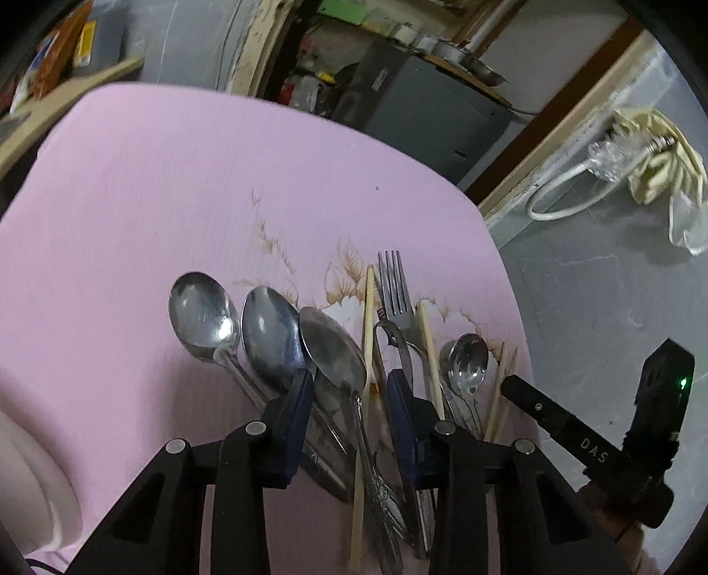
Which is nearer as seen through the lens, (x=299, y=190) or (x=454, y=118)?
(x=299, y=190)

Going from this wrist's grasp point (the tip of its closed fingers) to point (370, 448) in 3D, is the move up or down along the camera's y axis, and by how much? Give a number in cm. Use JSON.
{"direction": "down", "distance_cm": 3.9}

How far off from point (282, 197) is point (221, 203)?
45mm

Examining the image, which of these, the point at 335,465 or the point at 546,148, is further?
the point at 546,148

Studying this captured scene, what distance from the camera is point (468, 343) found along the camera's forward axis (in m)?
0.176

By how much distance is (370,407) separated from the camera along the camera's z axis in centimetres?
14.2

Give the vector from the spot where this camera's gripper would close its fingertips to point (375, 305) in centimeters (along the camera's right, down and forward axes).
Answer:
(1.7, -3.6, 4.7)

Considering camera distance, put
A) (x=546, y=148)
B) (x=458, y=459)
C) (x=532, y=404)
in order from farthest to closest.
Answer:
(x=546, y=148) > (x=532, y=404) > (x=458, y=459)

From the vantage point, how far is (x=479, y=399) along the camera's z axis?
6.95 inches

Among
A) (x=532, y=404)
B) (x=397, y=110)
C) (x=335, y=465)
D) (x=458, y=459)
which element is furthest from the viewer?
(x=397, y=110)

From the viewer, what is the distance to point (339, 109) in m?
1.070

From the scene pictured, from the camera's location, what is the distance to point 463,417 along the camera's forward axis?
16.3 centimetres

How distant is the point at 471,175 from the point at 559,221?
0.502 meters

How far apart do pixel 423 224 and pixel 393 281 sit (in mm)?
83

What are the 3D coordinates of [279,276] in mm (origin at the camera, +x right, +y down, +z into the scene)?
(-41, -18, 156)

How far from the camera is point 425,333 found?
0.180 metres

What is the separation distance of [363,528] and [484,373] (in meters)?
0.131

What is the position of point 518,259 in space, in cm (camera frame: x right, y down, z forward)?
(51.4, -14.8, 70.5)

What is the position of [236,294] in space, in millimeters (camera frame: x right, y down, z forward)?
(-62, -7, 138)

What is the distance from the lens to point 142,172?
131mm

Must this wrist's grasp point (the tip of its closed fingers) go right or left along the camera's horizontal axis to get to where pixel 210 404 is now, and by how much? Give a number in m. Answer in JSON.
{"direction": "left", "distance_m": 0.064}

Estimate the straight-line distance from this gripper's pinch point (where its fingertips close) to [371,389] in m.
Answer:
0.023

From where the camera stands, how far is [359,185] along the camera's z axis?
218 mm

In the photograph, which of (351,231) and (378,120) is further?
(378,120)

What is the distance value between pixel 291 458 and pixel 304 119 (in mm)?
265

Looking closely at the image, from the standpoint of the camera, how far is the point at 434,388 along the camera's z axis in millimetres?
163

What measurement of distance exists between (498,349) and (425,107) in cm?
87.0
